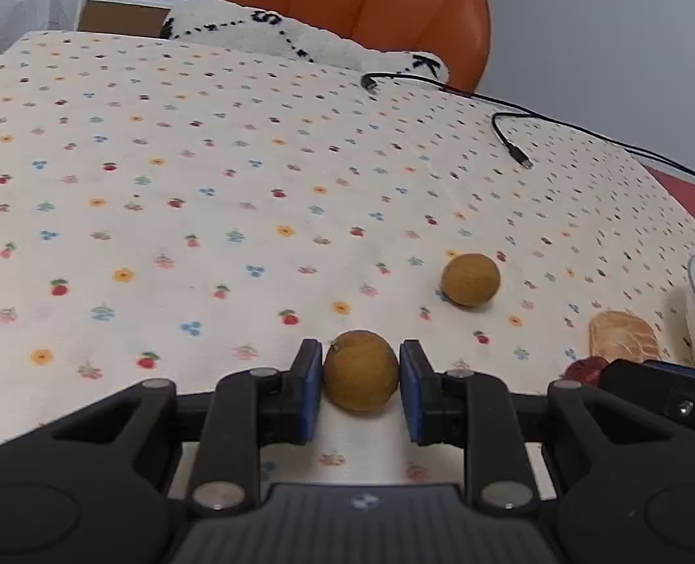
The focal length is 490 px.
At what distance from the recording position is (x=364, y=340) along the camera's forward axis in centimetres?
15.8

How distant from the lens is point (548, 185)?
387 millimetres

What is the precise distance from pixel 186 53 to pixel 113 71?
81mm

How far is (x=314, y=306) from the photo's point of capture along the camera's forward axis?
19.9cm

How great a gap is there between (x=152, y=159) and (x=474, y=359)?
0.19 metres

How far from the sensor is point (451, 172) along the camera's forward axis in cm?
33.6

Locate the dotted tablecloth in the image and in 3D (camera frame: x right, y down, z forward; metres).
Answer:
(105, 204), at (-0.109, -0.032, 0.199)

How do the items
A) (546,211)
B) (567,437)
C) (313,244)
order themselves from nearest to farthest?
(567,437) → (313,244) → (546,211)

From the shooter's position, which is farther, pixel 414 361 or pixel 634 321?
pixel 634 321

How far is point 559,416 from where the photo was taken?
0.09m

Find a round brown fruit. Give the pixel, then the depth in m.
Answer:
(360,371), 0.151 m

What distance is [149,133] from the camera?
253mm

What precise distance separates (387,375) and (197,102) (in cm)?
23.4

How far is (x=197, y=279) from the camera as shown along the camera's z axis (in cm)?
18.8

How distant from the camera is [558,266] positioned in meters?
0.28

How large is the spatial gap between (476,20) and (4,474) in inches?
33.97

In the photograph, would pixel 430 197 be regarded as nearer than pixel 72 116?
No

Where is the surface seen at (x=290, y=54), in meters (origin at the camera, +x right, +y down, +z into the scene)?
(-0.091, -0.348, 0.697)

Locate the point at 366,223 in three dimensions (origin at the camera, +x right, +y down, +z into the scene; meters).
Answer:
(0.010, -0.030, 0.252)
